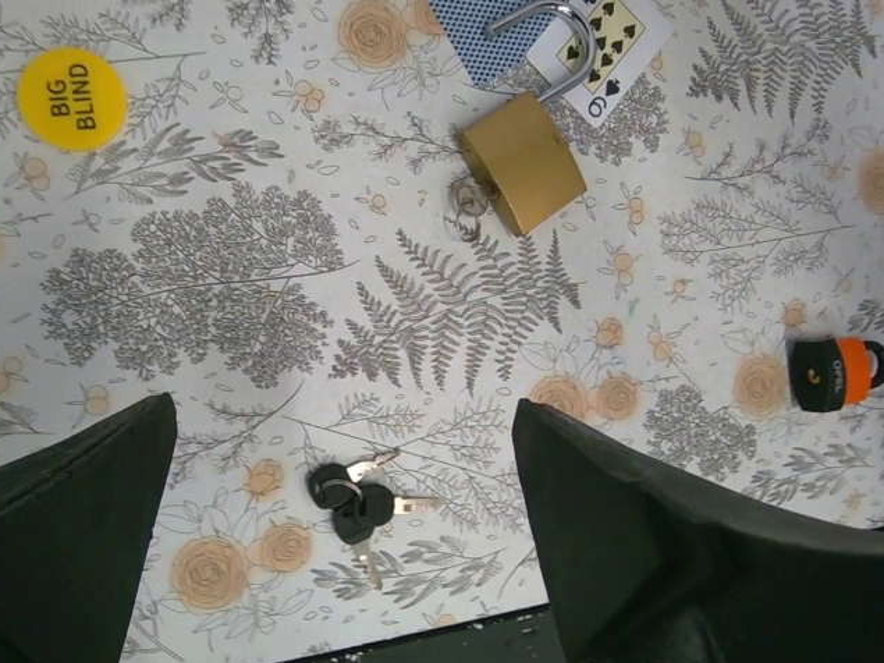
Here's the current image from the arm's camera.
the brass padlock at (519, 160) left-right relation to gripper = right
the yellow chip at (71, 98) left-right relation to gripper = left
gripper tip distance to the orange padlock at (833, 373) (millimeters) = 373
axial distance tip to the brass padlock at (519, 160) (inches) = 8.1
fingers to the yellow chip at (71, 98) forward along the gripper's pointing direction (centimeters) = 19.8
